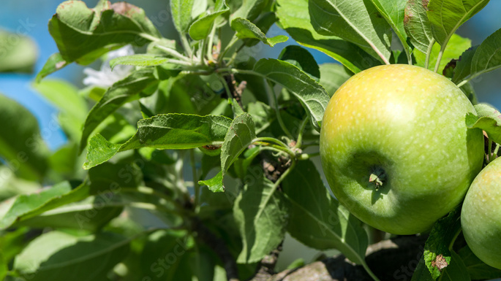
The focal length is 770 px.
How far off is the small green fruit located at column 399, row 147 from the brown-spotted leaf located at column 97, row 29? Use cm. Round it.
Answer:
15 cm
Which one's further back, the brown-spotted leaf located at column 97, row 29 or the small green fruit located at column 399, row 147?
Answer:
the brown-spotted leaf
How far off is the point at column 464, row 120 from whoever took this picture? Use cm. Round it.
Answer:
29 cm
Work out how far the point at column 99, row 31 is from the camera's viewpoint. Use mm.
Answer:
351 mm
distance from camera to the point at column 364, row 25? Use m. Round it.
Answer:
0.33 m
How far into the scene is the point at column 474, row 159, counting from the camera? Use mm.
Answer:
291 mm
